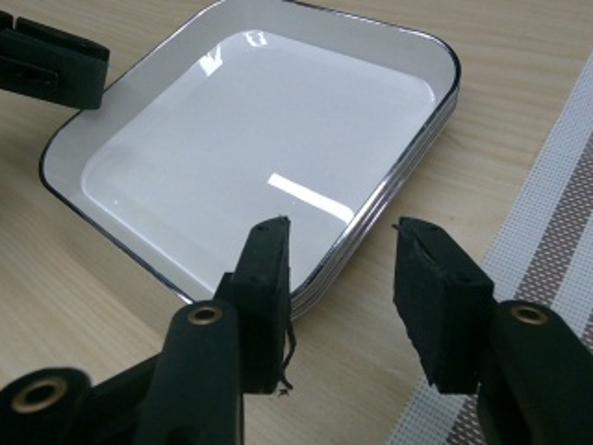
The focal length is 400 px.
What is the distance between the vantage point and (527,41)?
0.669 feet

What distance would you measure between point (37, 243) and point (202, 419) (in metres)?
0.192

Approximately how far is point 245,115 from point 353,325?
0.122 m

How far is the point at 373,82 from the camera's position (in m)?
0.208

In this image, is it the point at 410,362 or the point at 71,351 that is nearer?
the point at 410,362

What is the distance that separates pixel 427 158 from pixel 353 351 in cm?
9.2

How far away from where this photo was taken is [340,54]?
0.731 ft

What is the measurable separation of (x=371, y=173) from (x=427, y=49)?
6.6 cm

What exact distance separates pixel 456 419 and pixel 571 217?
0.088m

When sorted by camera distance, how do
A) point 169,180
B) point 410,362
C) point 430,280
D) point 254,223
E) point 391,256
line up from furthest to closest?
point 169,180 > point 254,223 > point 391,256 > point 410,362 > point 430,280

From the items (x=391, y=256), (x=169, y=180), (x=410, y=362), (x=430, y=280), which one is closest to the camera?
(x=430, y=280)

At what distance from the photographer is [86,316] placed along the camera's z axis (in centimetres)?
17.3

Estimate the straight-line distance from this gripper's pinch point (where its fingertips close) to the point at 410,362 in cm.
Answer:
5.4

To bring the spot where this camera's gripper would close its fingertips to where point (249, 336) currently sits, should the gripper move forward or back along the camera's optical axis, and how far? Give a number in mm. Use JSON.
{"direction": "back", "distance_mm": 35}

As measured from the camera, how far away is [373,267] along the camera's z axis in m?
0.157

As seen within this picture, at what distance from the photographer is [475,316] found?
66 millimetres

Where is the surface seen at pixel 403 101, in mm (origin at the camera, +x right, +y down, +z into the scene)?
(53, -60, 197)

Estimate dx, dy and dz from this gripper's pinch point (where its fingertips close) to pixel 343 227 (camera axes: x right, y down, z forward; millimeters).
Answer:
(8, -4, 57)

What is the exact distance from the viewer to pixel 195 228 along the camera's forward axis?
7.29 inches

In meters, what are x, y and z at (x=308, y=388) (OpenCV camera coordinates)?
(0.004, 0.057, 0.138)

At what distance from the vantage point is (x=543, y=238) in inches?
5.82

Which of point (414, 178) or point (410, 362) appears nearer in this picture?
point (410, 362)

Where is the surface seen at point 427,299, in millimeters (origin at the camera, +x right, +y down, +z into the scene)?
(24, 14, 74)

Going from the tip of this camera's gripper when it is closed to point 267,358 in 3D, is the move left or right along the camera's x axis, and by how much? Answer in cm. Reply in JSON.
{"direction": "left", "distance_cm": 1.8}

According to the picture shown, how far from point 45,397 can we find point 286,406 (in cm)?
9.3

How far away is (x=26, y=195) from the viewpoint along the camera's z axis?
22.3 cm

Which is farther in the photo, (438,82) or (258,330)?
(438,82)
